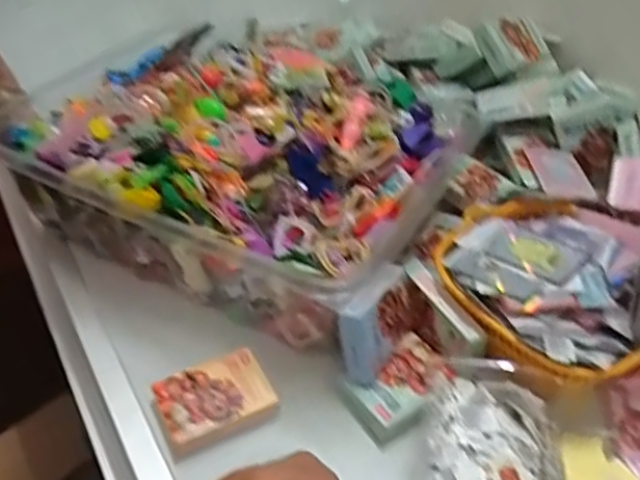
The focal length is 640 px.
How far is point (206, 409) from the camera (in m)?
0.521
